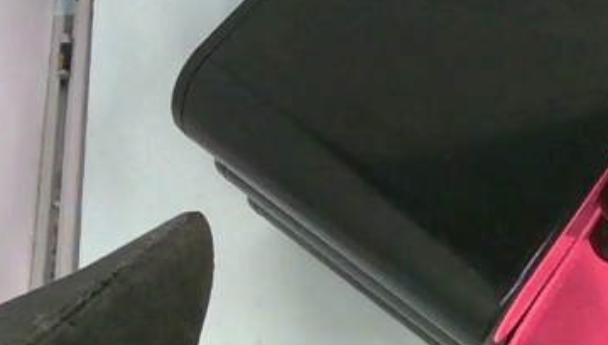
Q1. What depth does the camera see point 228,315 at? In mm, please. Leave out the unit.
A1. 506

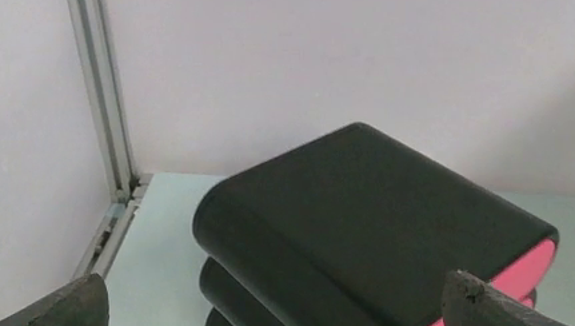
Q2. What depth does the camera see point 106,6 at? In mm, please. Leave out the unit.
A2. 673

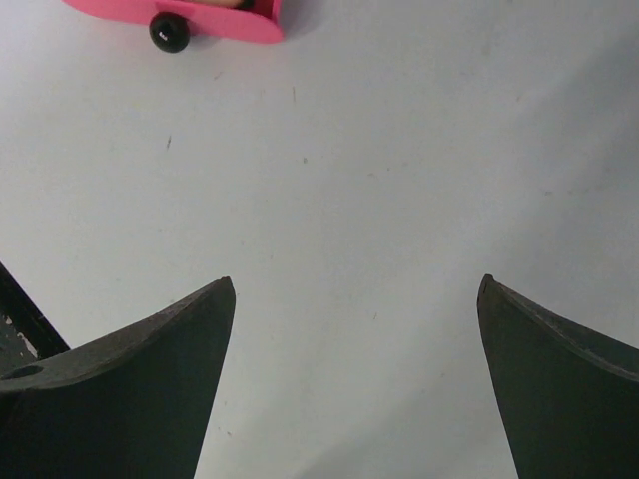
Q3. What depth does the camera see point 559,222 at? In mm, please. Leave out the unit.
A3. 358

